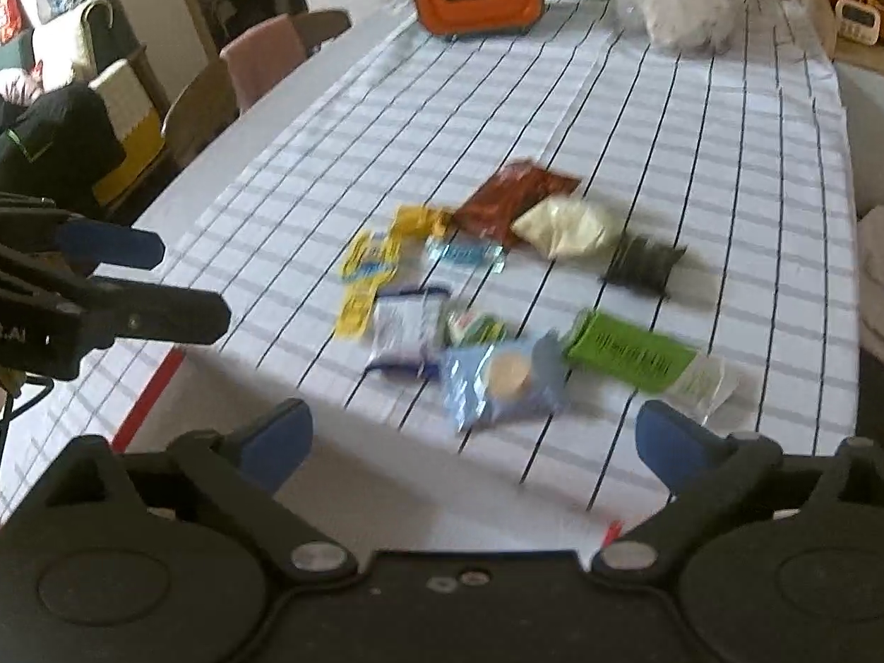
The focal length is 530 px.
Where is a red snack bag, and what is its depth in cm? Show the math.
Location: (520, 186)
Opposite edges: (476, 237), (546, 169)
Size in the image = √((546 - 476)² + (237 - 169)²) = 98 px
Real size ≈ 8.4 cm
Depth = focal length · real size / size in the image = 530 · 8.4 / 98 = 45.4 cm
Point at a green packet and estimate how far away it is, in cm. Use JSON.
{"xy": [642, 358], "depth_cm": 34.5}
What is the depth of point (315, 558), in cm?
5.5
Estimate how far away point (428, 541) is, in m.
0.300
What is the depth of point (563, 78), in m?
0.627
